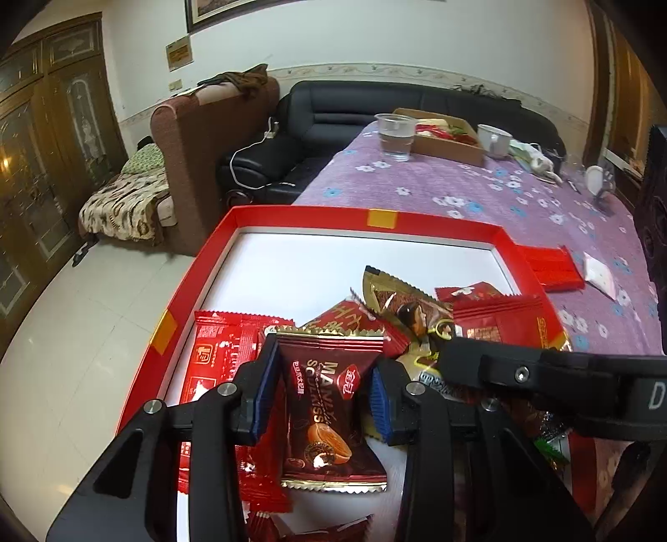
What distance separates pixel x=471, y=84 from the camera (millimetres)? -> Close to 1092 mm.
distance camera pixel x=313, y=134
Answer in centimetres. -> Depth: 133 cm.
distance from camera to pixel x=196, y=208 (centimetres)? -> It's roughly 114 cm from the lens.
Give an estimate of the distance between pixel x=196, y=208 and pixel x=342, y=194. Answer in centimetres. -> approx 108 cm
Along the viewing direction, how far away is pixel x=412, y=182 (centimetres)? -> 32 cm.
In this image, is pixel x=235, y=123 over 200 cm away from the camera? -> No.
